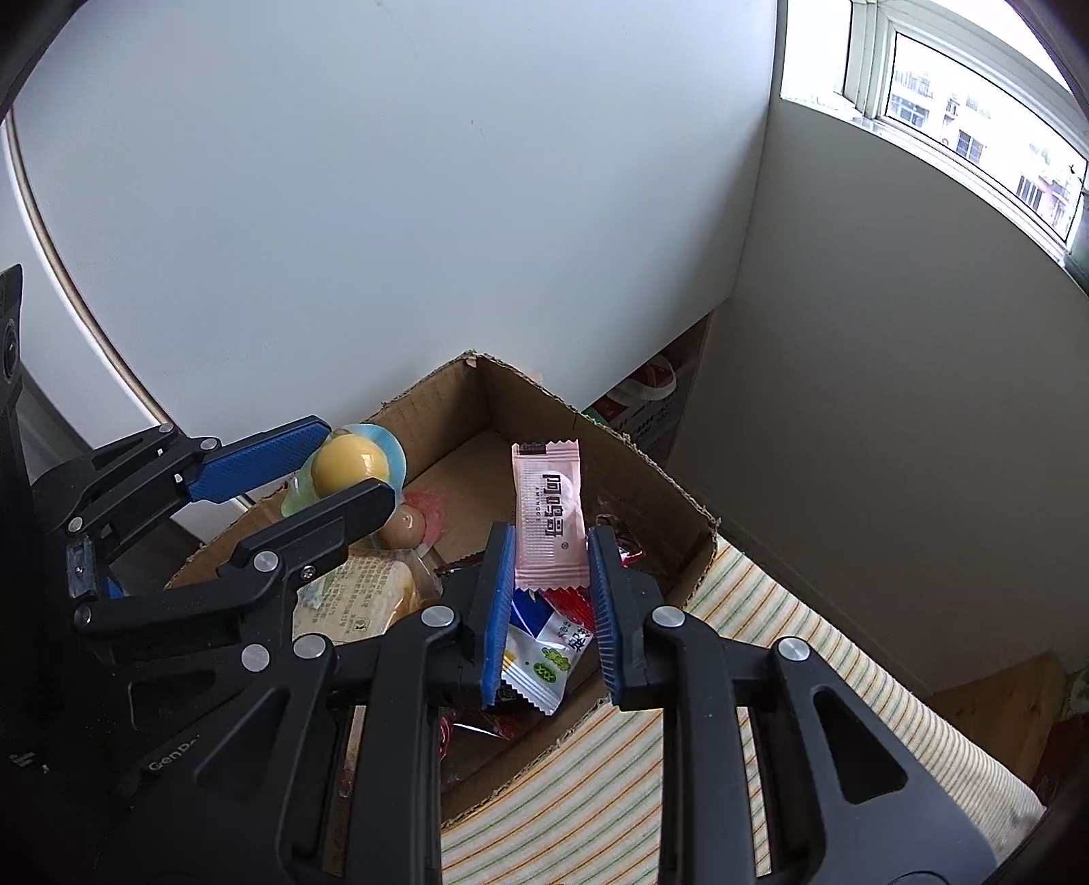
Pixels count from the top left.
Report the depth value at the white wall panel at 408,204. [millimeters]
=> About 183 mm.
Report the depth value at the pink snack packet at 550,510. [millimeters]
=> About 125 mm.
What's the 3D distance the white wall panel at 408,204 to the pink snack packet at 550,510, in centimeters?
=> Roughly 16.7 cm in a straight line.
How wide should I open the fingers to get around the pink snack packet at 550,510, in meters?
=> Best guess: 0.020 m.
